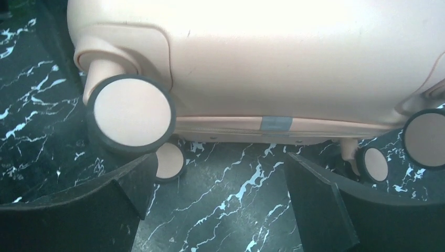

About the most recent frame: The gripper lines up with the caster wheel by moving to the right.
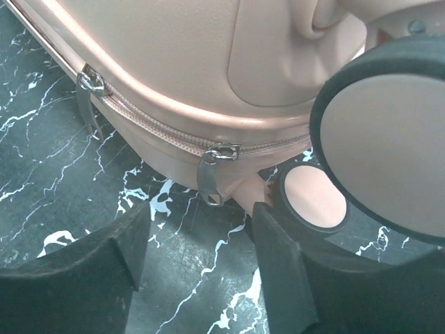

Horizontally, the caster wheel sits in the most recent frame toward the right.
